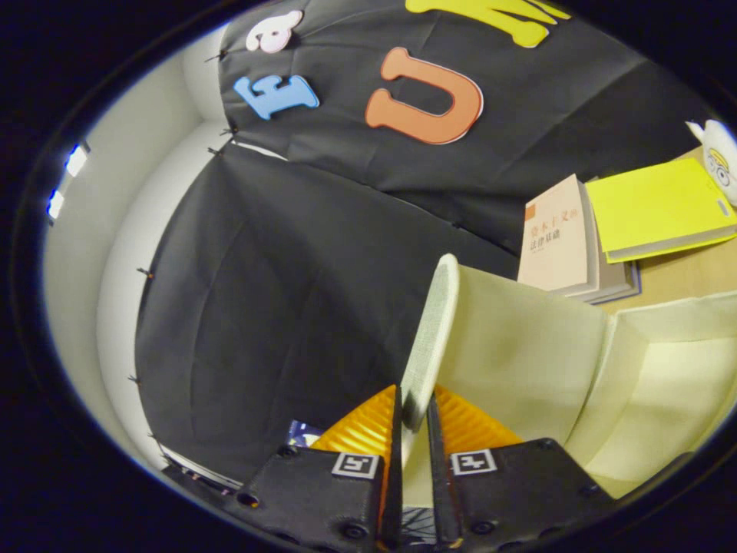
| depth to the black cloth wall at pixel (x=282, y=292) | 83 cm |
| depth to pixel (x=415, y=107) | 47 cm |
| depth to pixel (x=353, y=374) | 82 cm |
